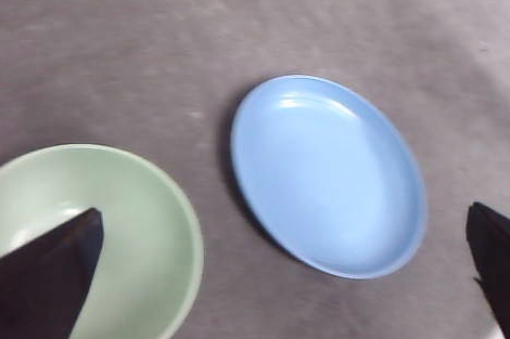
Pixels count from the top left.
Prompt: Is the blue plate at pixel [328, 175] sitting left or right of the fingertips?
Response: right

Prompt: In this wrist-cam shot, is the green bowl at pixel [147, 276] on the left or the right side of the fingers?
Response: left

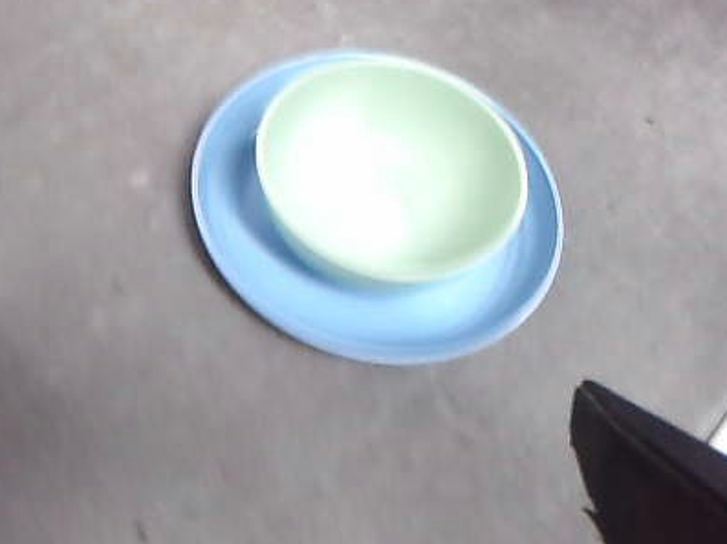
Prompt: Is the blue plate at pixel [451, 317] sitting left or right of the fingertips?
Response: right

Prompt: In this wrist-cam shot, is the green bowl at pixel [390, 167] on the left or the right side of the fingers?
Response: right

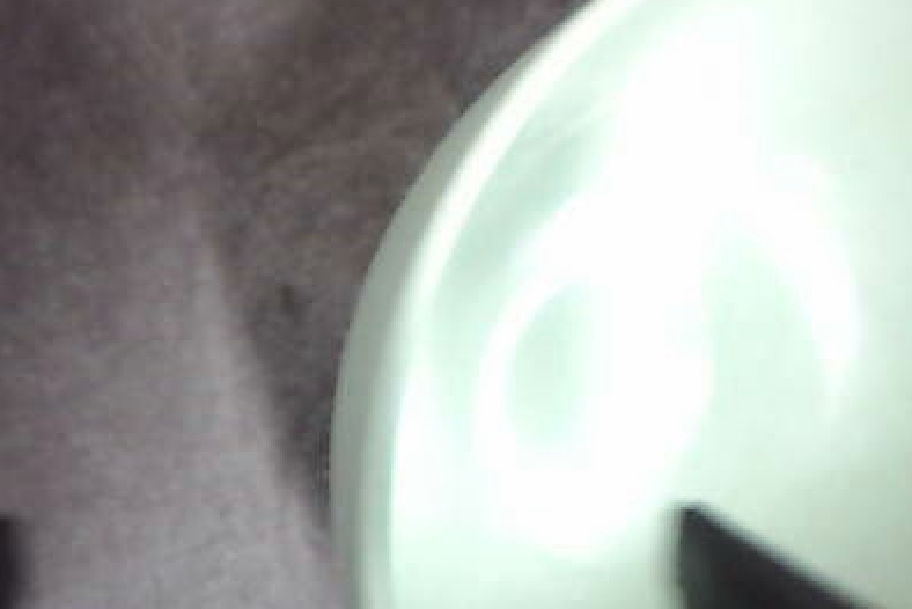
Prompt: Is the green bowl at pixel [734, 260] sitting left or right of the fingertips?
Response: right

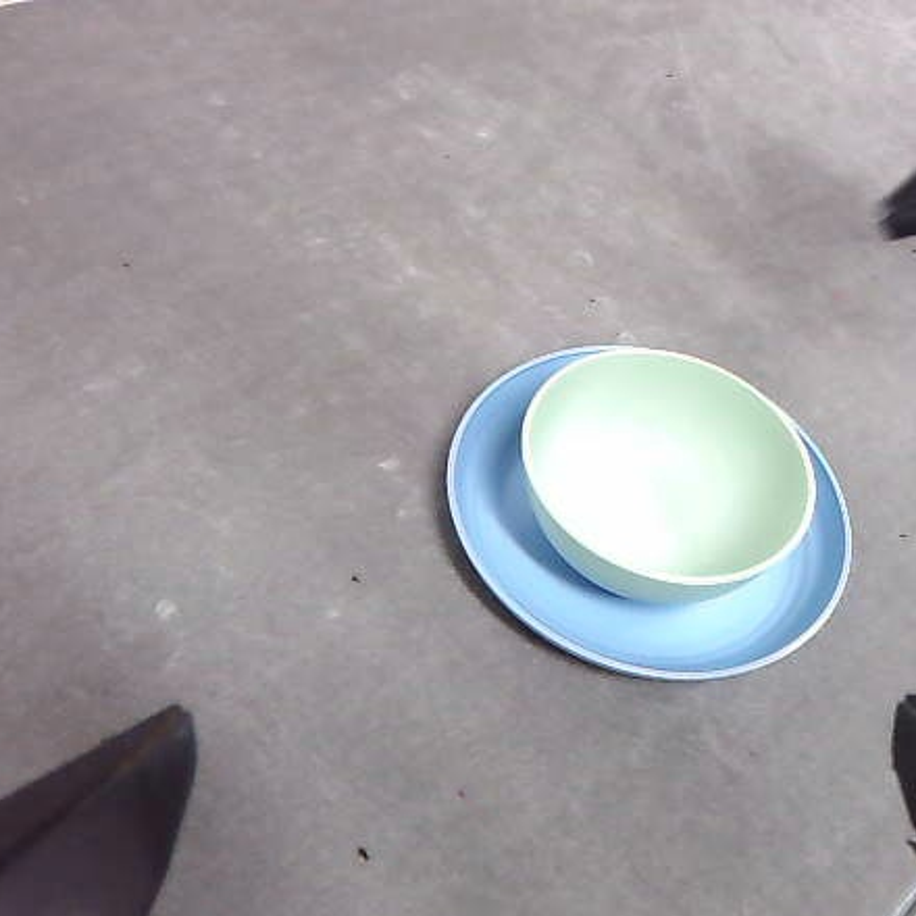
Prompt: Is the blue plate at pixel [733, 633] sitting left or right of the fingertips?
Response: right

